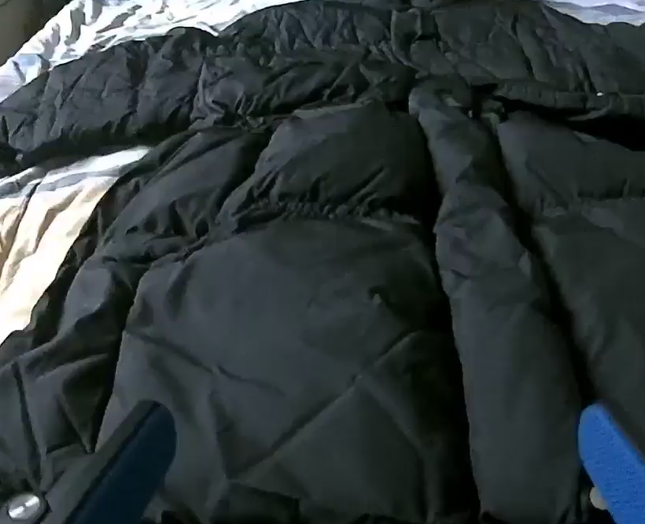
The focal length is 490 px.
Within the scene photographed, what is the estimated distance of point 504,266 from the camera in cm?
22.2

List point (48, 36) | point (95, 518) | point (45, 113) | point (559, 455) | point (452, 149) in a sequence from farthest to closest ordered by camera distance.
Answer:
point (48, 36) > point (45, 113) > point (452, 149) > point (559, 455) > point (95, 518)

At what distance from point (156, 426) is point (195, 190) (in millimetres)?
231

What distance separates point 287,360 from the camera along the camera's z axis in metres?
0.204

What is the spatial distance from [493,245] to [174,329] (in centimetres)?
16.4

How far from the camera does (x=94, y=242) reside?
32.0 centimetres

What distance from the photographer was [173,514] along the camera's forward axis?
0.545 feet

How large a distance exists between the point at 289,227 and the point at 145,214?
0.109 metres

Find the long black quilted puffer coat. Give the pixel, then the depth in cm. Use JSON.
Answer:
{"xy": [385, 236], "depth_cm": 25.5}

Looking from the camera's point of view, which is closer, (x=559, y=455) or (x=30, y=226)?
(x=559, y=455)

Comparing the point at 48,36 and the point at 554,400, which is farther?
the point at 48,36

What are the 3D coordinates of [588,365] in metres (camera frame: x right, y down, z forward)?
(0.120, 0.048, 0.193)

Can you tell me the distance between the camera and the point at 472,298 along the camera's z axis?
0.704ft

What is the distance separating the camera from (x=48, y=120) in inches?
18.76

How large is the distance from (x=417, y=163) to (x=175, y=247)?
159 millimetres

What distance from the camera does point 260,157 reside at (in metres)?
0.327

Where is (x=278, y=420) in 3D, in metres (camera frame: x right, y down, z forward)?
(-0.018, 0.063, 0.186)

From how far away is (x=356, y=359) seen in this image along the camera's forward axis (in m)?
0.200
